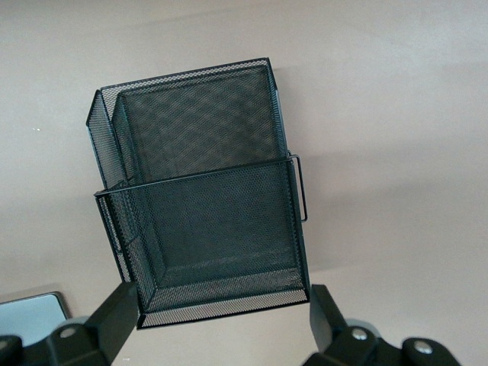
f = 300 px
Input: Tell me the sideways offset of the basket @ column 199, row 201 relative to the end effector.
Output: 68 millimetres left.
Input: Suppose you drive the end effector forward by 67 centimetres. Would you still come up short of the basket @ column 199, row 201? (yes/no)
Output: No.
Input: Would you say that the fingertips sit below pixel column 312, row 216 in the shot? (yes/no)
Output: Yes.
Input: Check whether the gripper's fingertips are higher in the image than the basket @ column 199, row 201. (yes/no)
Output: No.
